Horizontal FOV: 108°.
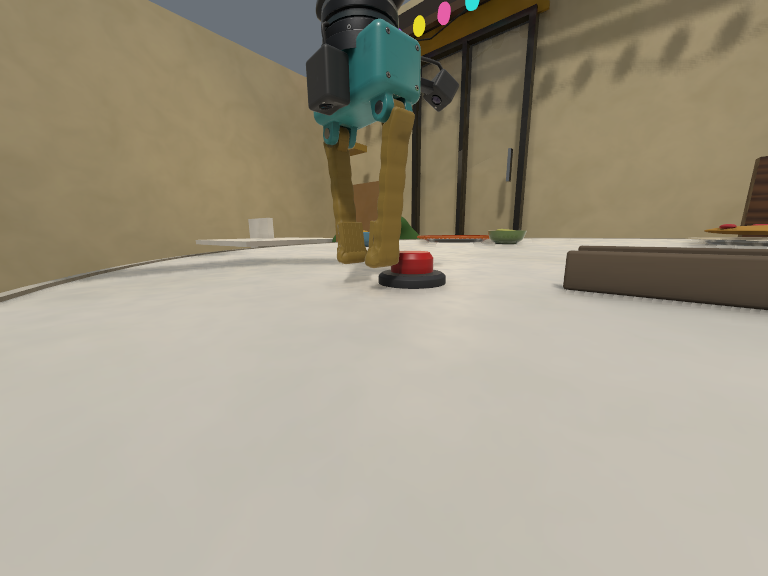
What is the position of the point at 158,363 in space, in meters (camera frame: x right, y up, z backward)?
(-0.094, -0.031, -0.118)

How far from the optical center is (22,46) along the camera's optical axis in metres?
2.199

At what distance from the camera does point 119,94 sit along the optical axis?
264.1 centimetres

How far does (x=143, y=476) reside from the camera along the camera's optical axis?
0.207 feet

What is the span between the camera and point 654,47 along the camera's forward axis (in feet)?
7.530

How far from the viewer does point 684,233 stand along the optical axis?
7.725 feet

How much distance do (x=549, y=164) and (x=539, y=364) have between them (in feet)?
11.288

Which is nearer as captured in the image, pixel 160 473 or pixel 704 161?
pixel 160 473

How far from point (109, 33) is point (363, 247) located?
13.186 feet

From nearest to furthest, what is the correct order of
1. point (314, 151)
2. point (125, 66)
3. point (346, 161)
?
point (346, 161) → point (125, 66) → point (314, 151)

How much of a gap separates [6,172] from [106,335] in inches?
141.60

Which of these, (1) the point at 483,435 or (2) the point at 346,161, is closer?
(1) the point at 483,435

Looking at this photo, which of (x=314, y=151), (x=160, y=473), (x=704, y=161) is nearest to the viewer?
(x=160, y=473)

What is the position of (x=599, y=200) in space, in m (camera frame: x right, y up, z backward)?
(2.030, 0.824, -2.666)

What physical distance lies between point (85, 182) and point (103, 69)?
1030 millimetres

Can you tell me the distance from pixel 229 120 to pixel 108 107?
1.098 meters

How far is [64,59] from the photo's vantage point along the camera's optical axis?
236.6 cm

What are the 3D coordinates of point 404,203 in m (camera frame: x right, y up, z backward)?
(0.291, 1.201, -4.022)

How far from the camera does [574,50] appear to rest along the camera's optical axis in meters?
2.608

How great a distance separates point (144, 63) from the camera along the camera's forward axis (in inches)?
108.25

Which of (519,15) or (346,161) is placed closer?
(346,161)

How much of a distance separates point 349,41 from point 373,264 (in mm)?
165

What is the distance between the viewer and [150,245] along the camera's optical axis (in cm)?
294.6
